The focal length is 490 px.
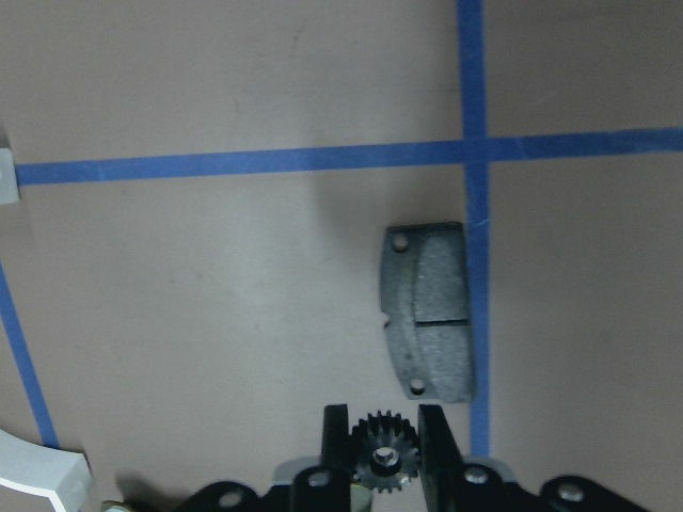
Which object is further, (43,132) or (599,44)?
(43,132)

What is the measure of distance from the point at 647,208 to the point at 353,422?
0.566ft

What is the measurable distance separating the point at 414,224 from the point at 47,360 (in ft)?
0.69

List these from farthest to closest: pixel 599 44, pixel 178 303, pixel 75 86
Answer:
pixel 178 303
pixel 75 86
pixel 599 44

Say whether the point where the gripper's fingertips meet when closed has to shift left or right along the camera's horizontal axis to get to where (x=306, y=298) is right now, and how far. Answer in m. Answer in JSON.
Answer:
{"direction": "left", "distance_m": 0.031}

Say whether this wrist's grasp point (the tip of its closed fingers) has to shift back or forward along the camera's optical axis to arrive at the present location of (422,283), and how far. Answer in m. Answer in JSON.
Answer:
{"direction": "forward", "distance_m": 0.063}

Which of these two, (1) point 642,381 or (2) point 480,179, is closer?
(2) point 480,179

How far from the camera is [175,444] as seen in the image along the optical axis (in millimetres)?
279

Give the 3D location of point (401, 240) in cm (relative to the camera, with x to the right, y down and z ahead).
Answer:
(2.6, -0.8, 22.5)

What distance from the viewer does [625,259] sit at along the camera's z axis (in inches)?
8.64

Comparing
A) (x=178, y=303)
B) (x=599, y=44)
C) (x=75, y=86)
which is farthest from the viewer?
(x=178, y=303)

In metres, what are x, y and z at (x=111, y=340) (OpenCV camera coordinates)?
(-0.123, 0.044, 0.261)

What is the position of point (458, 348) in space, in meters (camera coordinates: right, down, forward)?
(0.053, 0.042, 0.231)

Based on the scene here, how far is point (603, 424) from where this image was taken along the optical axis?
0.810 ft

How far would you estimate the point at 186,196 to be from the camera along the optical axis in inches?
9.12

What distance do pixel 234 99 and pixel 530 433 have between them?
21.7 cm

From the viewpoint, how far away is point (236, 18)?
0.20 metres

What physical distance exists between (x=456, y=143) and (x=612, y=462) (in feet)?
0.60

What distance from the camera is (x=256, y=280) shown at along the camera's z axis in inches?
9.51

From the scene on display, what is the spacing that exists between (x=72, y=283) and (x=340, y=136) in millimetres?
157

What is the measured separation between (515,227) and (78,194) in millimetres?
205

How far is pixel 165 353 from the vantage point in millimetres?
260

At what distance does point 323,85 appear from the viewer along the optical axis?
210mm

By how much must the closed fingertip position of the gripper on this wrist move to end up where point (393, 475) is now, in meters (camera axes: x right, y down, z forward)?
(0.002, 0.008, -0.010)

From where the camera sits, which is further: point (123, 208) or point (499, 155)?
point (123, 208)

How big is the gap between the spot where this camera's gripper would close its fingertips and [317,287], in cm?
9.4

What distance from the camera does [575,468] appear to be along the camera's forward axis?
257mm
